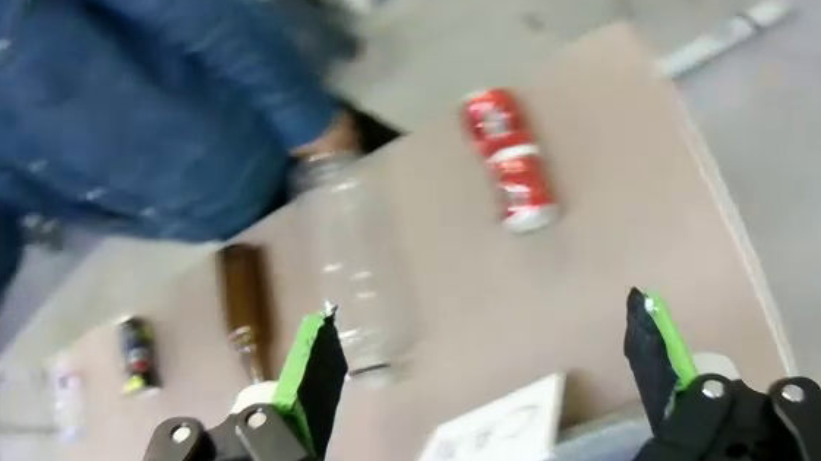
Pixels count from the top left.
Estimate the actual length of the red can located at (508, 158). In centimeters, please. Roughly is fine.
7 cm
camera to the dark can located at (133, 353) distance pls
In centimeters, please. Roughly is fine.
65 cm
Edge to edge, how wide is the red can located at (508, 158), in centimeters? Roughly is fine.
4 cm
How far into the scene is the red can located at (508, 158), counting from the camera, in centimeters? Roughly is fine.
46 cm
